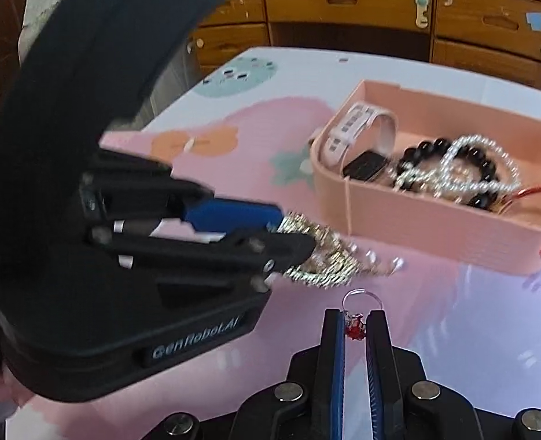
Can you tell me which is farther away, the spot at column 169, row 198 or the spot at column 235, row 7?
I think the spot at column 235, row 7.
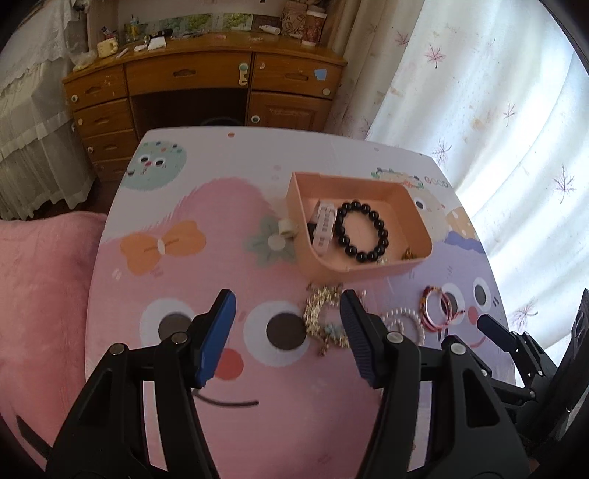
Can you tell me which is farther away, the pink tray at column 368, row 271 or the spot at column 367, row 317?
I think the pink tray at column 368, row 271.
